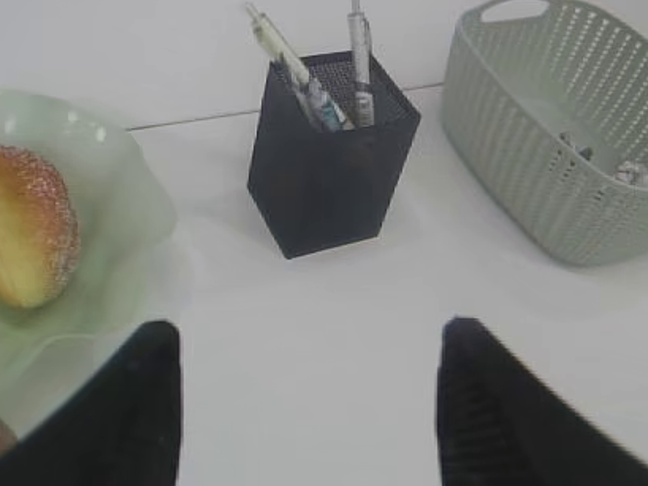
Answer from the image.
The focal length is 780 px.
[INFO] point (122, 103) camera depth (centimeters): 57.8
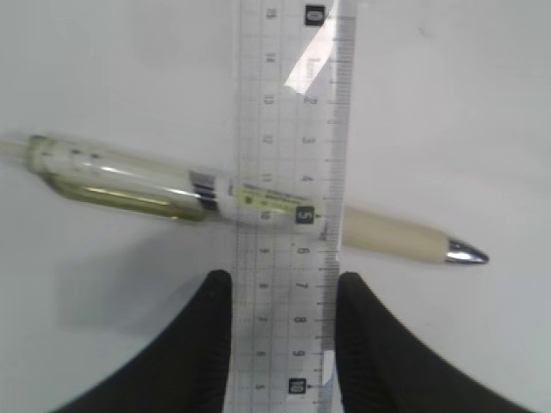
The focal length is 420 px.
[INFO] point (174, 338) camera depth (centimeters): 8.4
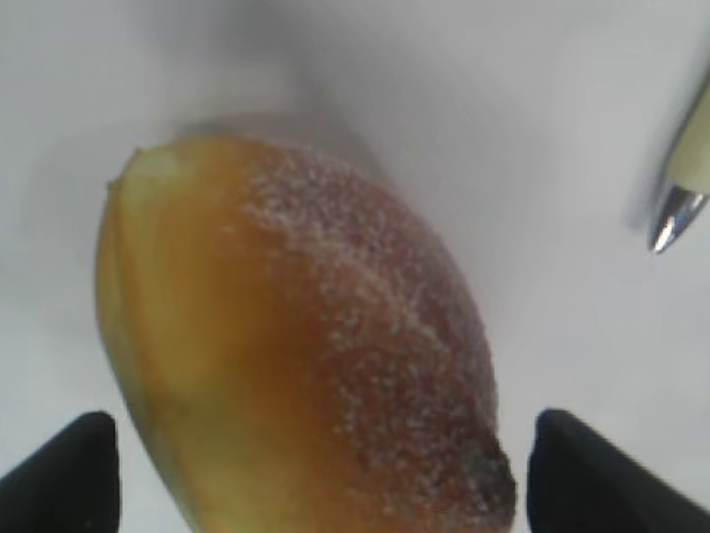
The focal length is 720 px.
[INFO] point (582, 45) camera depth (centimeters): 14.2
